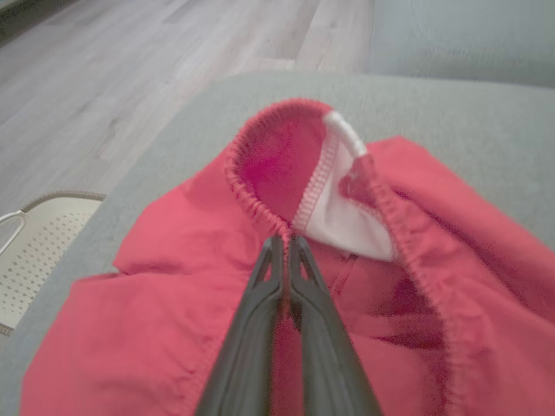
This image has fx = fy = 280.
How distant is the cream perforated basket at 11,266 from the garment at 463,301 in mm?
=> 660
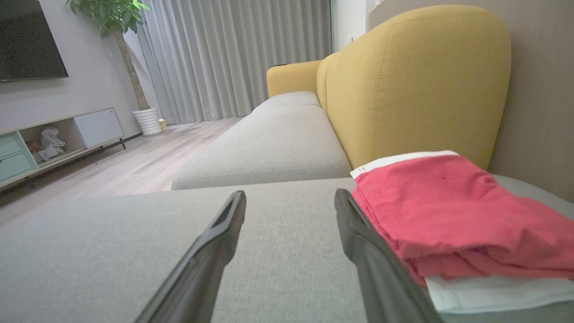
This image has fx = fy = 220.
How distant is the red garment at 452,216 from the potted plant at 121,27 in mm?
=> 3954
